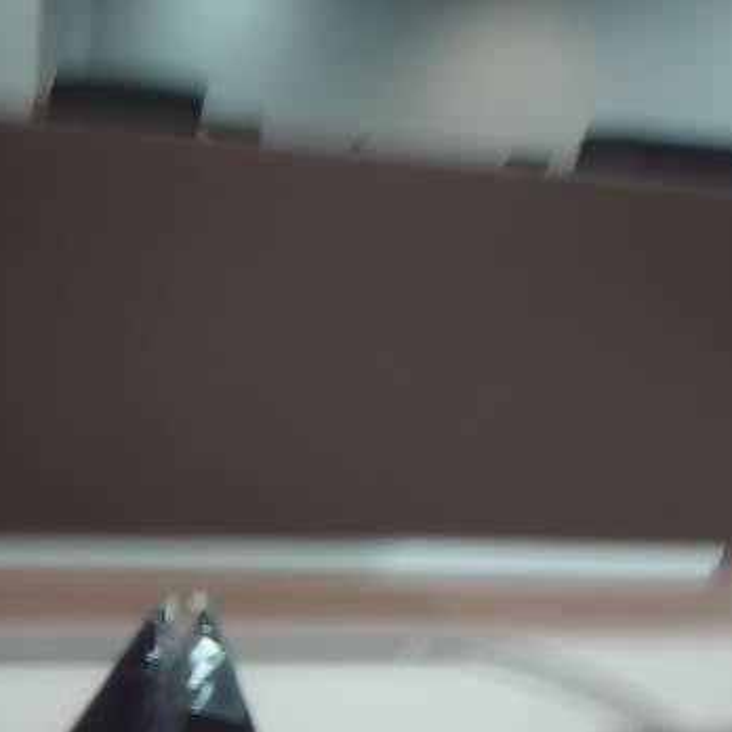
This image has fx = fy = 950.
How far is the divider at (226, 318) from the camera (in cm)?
75.0
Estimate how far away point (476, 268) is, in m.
0.715
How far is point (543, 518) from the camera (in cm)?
78.4
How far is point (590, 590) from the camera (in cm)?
74.5
